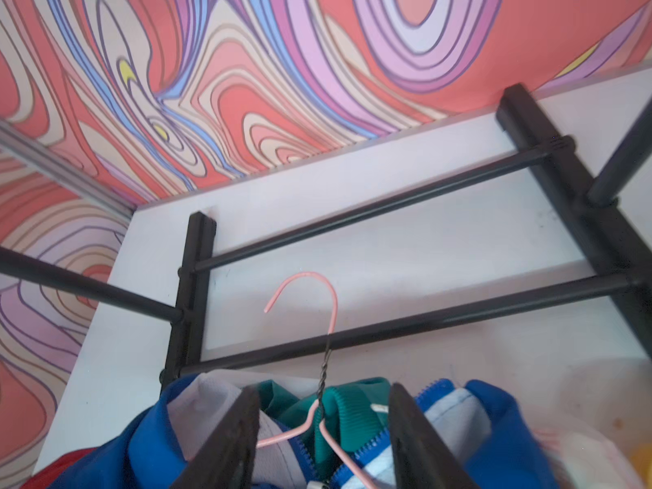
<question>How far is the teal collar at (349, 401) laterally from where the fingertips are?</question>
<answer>0.6 inches to the right</answer>
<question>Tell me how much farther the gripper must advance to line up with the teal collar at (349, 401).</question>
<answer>2.3 inches</answer>
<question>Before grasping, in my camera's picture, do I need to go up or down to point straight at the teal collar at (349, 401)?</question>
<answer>down</answer>
